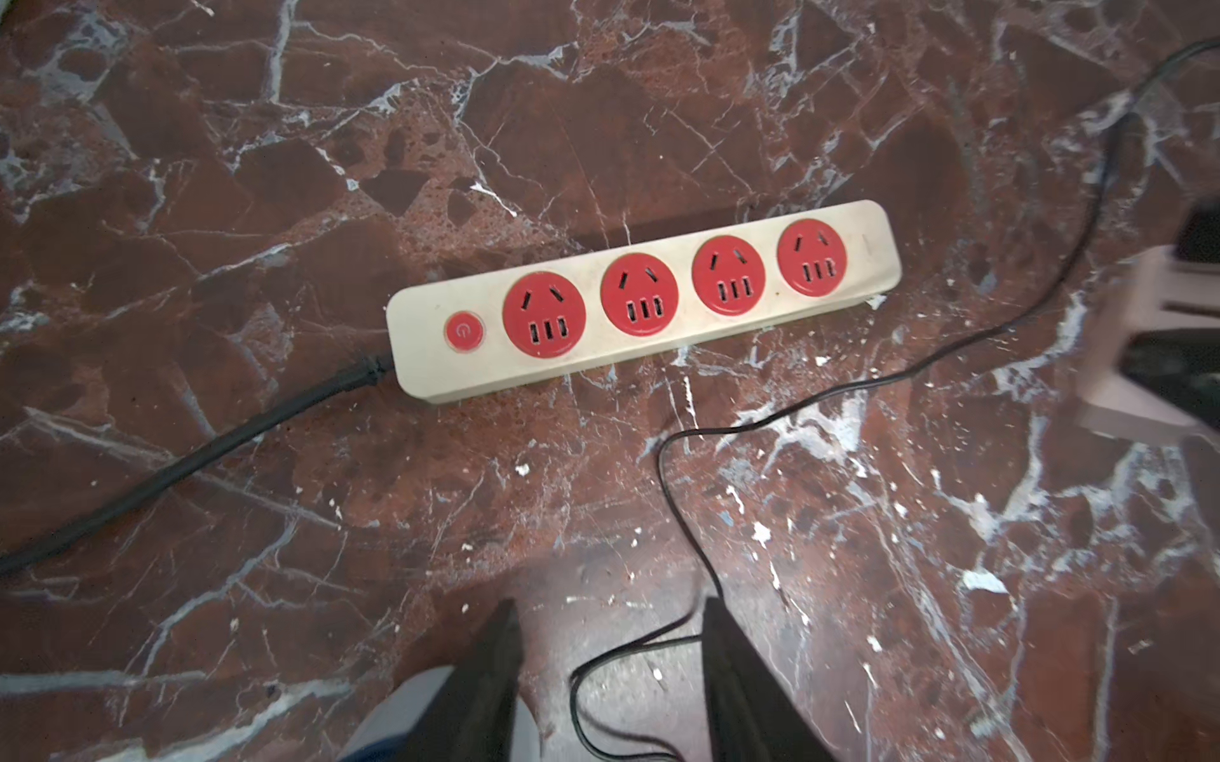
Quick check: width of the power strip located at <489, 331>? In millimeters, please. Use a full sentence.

The estimated width of the power strip located at <489, 331> is 49 millimeters.

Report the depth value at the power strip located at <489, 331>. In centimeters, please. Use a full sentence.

The camera is separated from the power strip located at <489, 331> by 18.8 centimeters.

